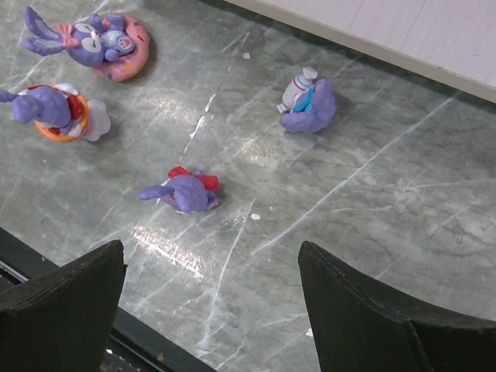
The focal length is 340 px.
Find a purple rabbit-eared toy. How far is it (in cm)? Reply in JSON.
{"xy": [91, 44], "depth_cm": 28.4}
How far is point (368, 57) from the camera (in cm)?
28.4
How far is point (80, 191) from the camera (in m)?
0.33
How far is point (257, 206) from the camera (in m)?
0.30
